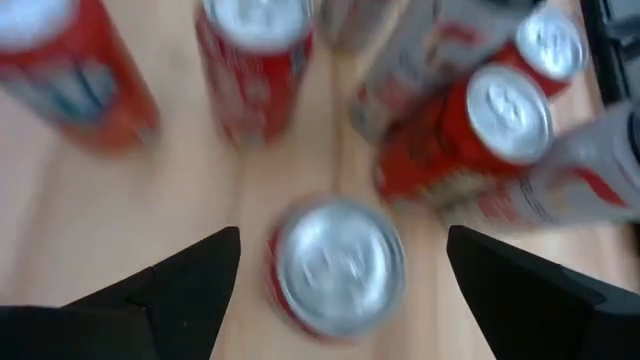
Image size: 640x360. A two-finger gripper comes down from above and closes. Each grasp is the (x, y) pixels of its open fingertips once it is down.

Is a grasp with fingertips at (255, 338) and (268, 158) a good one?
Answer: No

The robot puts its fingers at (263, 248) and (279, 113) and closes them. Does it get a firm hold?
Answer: No

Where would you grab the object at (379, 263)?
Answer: [[319, 193], [332, 354]]

